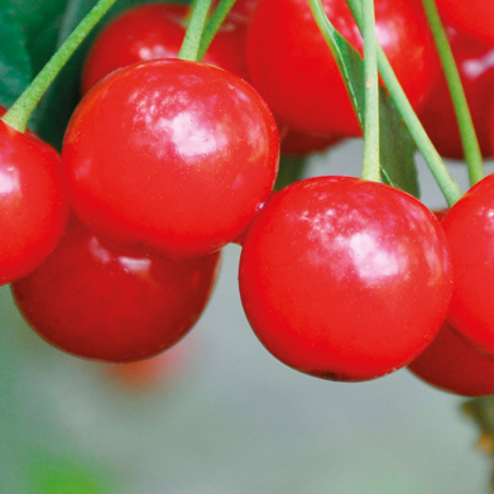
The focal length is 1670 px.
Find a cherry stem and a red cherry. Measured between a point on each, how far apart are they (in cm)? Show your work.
Cherry stem: pixel (365, 12), depth ≈ 15.8 cm
Red cherry: pixel (169, 156), depth ≈ 15.3 cm
Gap across the image ≈ 2.3 cm
Depth gap = 15.8 - 15.3 = 0.5 cm
Distance = √(gap across the image² + depth gap²) = √(2.3² + 0.5²) = 2.4 cm
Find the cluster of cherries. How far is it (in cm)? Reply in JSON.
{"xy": [335, 238], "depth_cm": 15.3}
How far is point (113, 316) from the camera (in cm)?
17.4
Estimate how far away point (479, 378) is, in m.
0.171
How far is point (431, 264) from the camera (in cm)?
15.4
